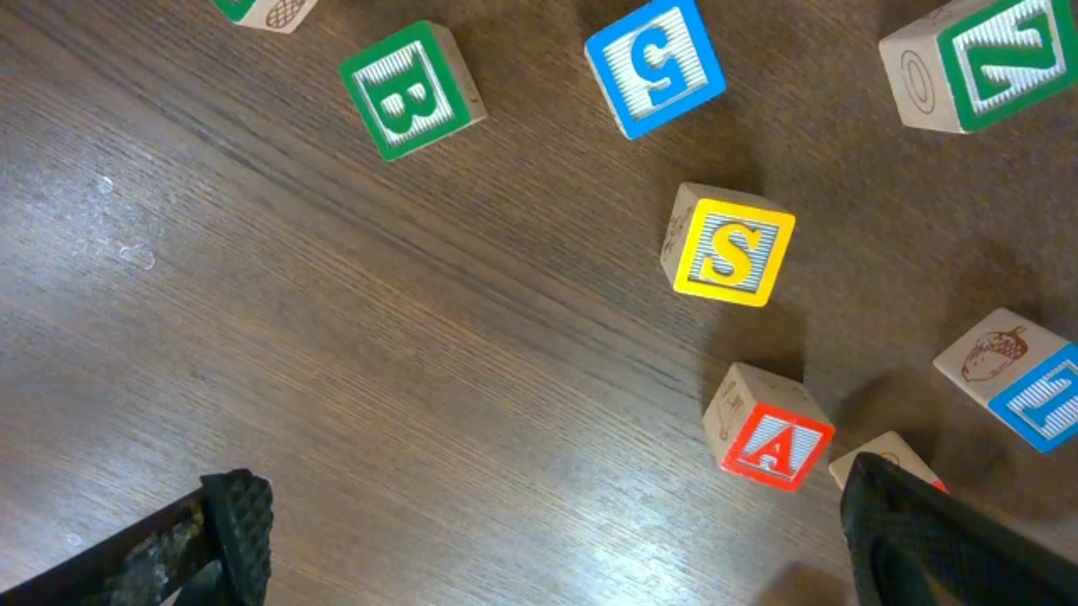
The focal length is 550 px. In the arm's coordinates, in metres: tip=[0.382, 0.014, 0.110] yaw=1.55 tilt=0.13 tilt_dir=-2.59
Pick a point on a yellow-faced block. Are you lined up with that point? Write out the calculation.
Yellow-faced block: pixel (731, 228)
Going straight down, the gripper lands at: (560, 287)
Error right in the picture ≈ 0.051 m
Error up in the picture ≈ 0.031 m
Picture right, in the arm's axes = (cos(yaw), sin(yaw)) = (cos(1.55), sin(1.55)) = (0.021, 1.000)
Picture up, in the arm's axes = (-sin(yaw), cos(yaw)) = (-1.000, 0.021)
Move = error right × picture right + error up × picture up = 0.051 × (0.021, 1.000) + 0.031 × (-1.000, 0.021) = (-0.030, 0.052) m
New position = tip + move = (0.382, 0.014) + (-0.030, 0.052) = (0.352, 0.066) m
Distance to move = √((-0.030)² + 0.052²) = 0.060 m
Lined up (within 0.02 m)? 0.060 ≥ 0.02, so no
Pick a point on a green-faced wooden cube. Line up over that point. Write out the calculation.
Green-faced wooden cube: pixel (982, 58)
Going straight down, the gripper lands at: (560, 287)
Error right in the picture ≈ 0.110 m
Error up in the picture ≈ 0.077 m
Picture right, in the arm's axes = (cos(yaw), sin(yaw)) = (cos(1.55), sin(1.55)) = (0.021, 1.000)
Picture up, in the arm's axes = (-sin(yaw), cos(yaw)) = (-1.000, 0.021)
Move = error right × picture right + error up × picture up = 0.110 × (0.021, 1.000) + 0.077 × (-1.000, 0.021) = (-0.075, 0.112) m
New position = tip + move = (0.382, 0.014) + (-0.075, 0.112) = (0.307, 0.126) m
Distance to move = √((-0.075)² + 0.112²) = 0.135 m
Lined up before the move (within 0.02 m)? 0.135 ≥ 0.02, so no
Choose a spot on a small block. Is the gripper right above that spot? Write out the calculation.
Small block: pixel (896, 445)
Going straight down, the gripper lands at: (560, 287)
Error right in the picture ≈ 0.132 m
Error up in the picture ≈ -0.057 m
Picture right, in the arm's axes = (cos(yaw), sin(yaw)) = (cos(1.55), sin(1.55)) = (0.021, 1.000)
Picture up, in the arm's axes = (-sin(yaw), cos(yaw)) = (-1.000, 0.021)
Move = error right × picture right + error up × picture up = 0.132 × (0.021, 1.000) + (-0.057) × (-1.000, 0.021) = (0.060, 0.131) m
New position = tip + move = (0.382, 0.014) + (0.060, 0.131) = (0.442, 0.145) m
Distance to move = √(0.060² + 0.131²) = 0.144 m
Lined up (within 0.02 m)? 0.144 ≥ 0.02, so no
